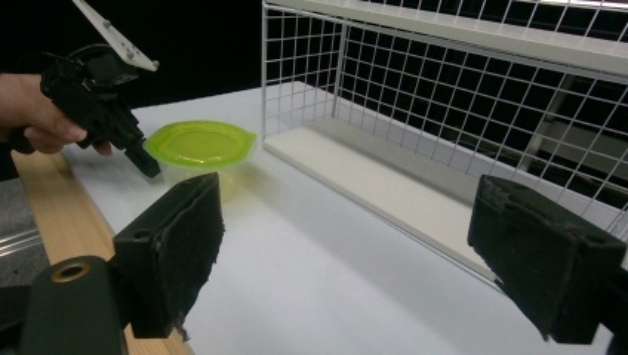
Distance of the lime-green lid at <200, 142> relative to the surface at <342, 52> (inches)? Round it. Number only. 12
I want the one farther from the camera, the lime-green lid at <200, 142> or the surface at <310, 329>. lime-green lid at <200, 142>
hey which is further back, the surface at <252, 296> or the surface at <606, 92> surface at <606, 92>
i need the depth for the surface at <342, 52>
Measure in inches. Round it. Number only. 21
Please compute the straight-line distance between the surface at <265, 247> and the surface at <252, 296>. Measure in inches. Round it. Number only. 2
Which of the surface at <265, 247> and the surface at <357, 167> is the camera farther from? surface at <357, 167>
